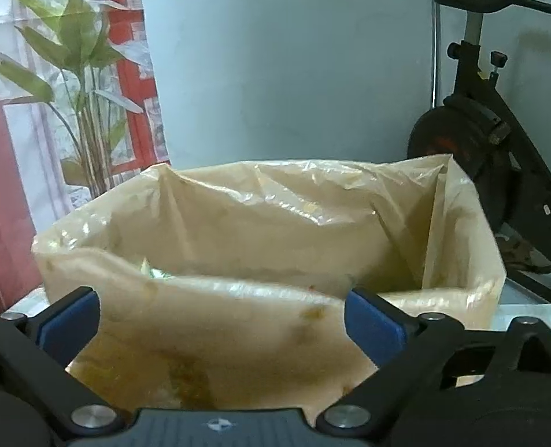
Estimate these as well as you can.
Report the depth value at pixel (543, 144). (Unit: m) -> Around 1.23m.
So how far is pixel (298, 121) from pixel (514, 261) in m? -> They're about 0.89m apart.
What depth does the camera see pixel (447, 108) at in m? -> Approximately 1.29m.
Out of pixel (280, 75) and pixel (44, 238), which one is the farther away? -> Pixel (280, 75) is the more distant one.
